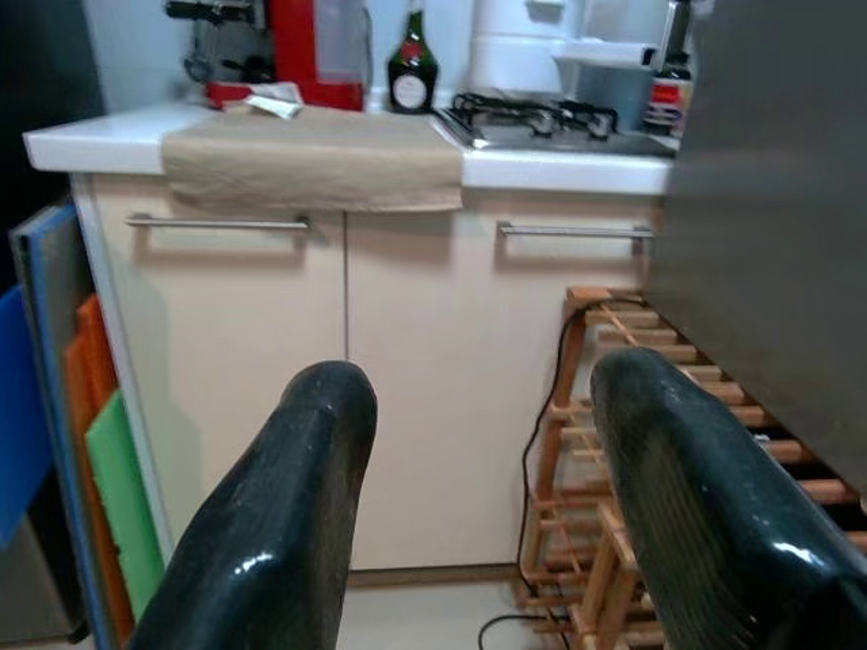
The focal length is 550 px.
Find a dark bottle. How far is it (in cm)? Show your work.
Pixel: (413, 68)
Edge pixels: (392, 56), (434, 56)
Size in pixels = 434 - 392 = 42 px
Real size ≈ 7.5 cm
Depth = focal length × real size / size in pixels = 550 × 7.5 / 42 = 98.2 cm
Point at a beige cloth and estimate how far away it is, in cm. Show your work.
Pixel: (329, 159)
Edge pixels: (163, 156), (461, 161)
Size in pixels = √((461 - 163)² + (161 - 156)²) = 298 px
Real size ≈ 32.5 cm
Depth = focal length × real size / size in pixels = 550 × 32.5 / 298 = 60.0 cm
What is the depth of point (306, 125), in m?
0.754
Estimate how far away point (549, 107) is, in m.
0.874
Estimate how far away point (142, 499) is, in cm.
81.3
